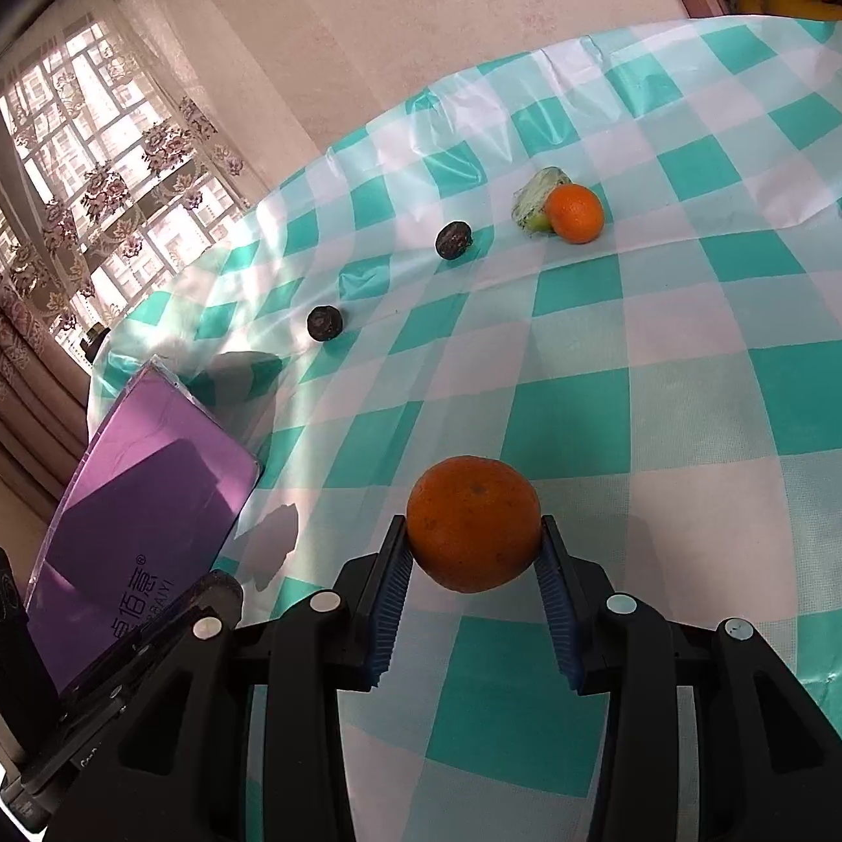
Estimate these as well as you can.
In the image, is the orange fruit seen at 475,515 up or down from the dark round fruit seen at 456,235?
a: down b: up
Answer:
a
does moving the orange fruit seen at 475,515 to the green fruit seen at 528,212 mean bringing it closer to the camera or farther from the camera?
a: farther b: closer
Answer:
a
I'm curious, is the orange fruit seen at 475,515 narrower than 0.09 m?
a: No b: Yes
Answer:
b
Does sliding the dark round fruit seen at 456,235 across to the orange fruit seen at 475,515 bring it closer to the camera or take it farther from the camera?
a: closer b: farther
Answer:
a
Determine whether the orange fruit seen at 475,515 is down or up from the green fruit seen at 528,212 in the image.
a: up b: down
Answer:
b
